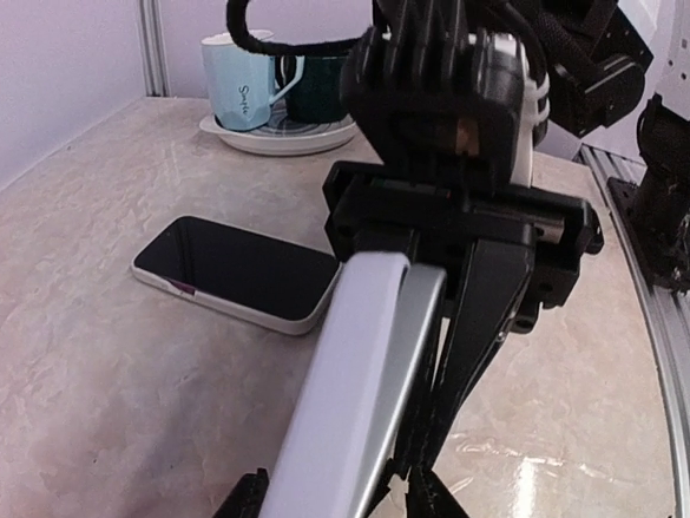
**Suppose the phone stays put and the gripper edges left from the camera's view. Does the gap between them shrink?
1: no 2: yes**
2

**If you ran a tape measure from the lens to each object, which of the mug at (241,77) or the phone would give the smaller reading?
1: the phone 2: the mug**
1

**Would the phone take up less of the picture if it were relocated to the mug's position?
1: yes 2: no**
1

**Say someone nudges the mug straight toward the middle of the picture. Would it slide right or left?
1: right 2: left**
1

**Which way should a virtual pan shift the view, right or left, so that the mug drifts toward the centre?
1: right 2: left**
2

